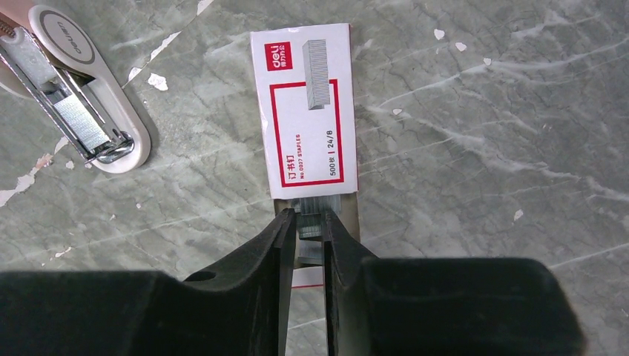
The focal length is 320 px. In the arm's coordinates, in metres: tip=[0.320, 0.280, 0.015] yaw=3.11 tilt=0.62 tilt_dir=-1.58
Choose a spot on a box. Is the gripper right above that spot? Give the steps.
Box: at (302, 59)
Going straight down, the gripper lands at: (308, 215)
Offset right in the image ≈ -0.001 m
Offset up in the image ≈ 0.068 m
Image right, in the arm's axes = (cos(yaw), sin(yaw)) = (cos(3.11), sin(3.11)) = (-1.000, 0.032)
Image up, in the arm's axes = (-sin(yaw), cos(yaw)) = (-0.032, -1.000)
Move = offset right × image right + offset up × image up = -0.001 × (-1.000, 0.032) + 0.068 × (-0.032, -1.000) = (-0.001, -0.068) m
Target = tip + move = (0.320, 0.280) + (-0.001, -0.068) = (0.319, 0.212) m
Distance to move = √((-0.001)² + (-0.068)²) = 0.068 m
Lined up (within 0.02 m)? 0.068 ≥ 0.02, so no
